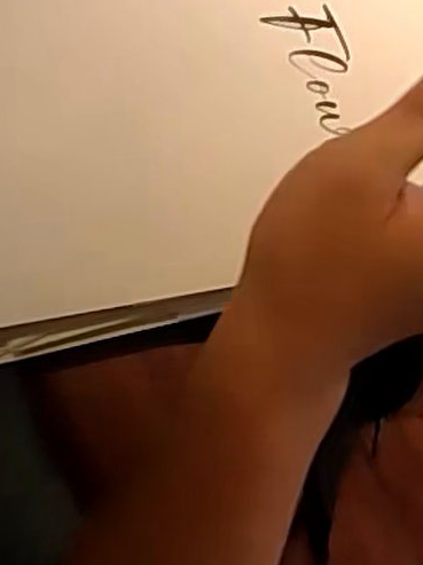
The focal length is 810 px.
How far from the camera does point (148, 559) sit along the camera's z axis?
1.172 ft

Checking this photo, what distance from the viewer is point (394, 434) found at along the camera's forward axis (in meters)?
0.435

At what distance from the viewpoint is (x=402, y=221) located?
28.7 centimetres

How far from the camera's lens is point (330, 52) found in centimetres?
38.8

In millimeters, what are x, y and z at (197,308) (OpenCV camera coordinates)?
(-7, 11, 390)

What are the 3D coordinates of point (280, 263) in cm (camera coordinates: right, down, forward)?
(2.5, -0.8, 30.4)

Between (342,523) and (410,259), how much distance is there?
18.5cm

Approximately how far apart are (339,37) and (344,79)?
0.072ft

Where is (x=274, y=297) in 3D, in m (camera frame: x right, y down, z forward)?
(0.023, 0.004, 0.310)

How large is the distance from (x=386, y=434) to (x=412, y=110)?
200mm

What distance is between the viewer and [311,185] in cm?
29.8

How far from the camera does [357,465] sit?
43.4cm

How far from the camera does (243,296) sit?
1.040 feet

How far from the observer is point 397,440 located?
43.4 cm

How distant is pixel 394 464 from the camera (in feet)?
1.418
